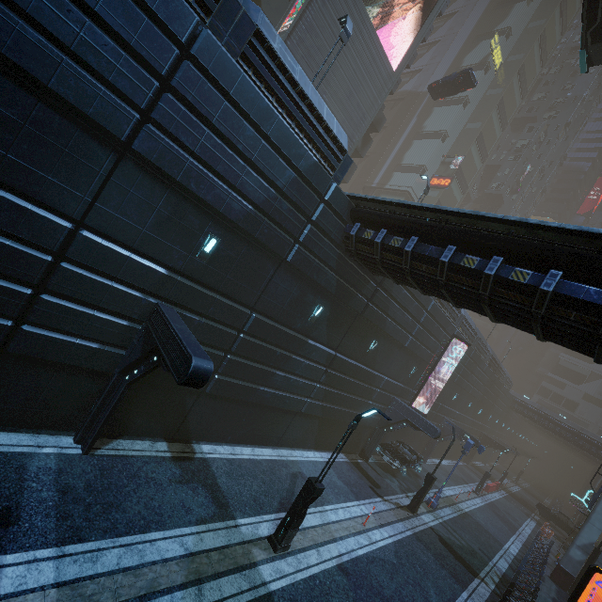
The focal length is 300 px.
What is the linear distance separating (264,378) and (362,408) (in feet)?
29.9

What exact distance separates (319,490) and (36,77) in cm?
1279

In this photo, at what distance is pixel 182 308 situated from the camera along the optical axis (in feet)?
33.1

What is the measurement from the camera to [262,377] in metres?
13.2

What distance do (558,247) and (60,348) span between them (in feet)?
43.2

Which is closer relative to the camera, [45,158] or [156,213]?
[45,158]

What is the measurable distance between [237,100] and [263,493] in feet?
45.3

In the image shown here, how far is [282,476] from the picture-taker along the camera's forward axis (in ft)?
45.3

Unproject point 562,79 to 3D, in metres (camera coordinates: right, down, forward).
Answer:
(49.62, -42.11, 57.22)

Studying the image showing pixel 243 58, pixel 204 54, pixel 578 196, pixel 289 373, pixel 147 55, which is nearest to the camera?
pixel 147 55

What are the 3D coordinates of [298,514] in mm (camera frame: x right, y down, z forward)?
(-79, 7150, 10102)

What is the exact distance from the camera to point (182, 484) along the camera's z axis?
32.9 ft

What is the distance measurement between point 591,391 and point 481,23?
80010mm

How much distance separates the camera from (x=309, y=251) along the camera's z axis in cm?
1225

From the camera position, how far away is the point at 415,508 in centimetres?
1786

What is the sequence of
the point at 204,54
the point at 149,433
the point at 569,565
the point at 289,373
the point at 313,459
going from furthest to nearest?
the point at 569,565 > the point at 313,459 > the point at 289,373 > the point at 149,433 > the point at 204,54

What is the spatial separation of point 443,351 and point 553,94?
219ft

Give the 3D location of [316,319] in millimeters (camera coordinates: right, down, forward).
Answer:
(730, 862, 14148)

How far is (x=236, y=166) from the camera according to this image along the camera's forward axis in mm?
9219

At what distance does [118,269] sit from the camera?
8344mm

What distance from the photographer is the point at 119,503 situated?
324 inches

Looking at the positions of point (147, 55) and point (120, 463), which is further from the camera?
point (120, 463)

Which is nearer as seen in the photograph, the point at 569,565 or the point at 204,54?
the point at 204,54
